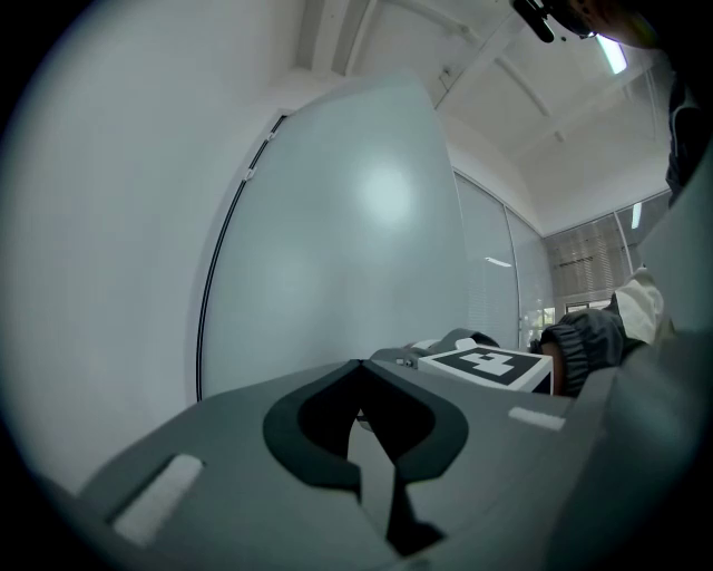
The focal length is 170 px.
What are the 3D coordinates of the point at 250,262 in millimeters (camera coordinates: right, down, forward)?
(-446, -89, 631)

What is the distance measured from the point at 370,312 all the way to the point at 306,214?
0.530 meters

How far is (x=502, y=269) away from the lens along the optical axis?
3.530 feet

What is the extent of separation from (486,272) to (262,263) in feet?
4.390

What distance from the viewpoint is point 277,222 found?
68.4cm

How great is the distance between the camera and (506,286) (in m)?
1.063

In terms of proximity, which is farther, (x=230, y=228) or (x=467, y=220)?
(x=467, y=220)

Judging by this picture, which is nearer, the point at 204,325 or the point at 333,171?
the point at 204,325

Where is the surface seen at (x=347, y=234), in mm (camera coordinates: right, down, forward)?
(-46, -227, 758)

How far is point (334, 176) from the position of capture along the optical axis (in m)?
0.790

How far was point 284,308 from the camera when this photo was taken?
640 mm

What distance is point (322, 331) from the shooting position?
665mm

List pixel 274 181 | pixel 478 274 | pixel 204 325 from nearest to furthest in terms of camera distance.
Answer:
pixel 204 325
pixel 274 181
pixel 478 274

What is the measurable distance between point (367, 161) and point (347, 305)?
2.724 ft

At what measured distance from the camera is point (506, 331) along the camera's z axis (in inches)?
39.31

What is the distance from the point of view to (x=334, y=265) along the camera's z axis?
72.1 cm

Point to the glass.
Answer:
(358, 224)

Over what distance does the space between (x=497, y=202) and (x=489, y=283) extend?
901 mm
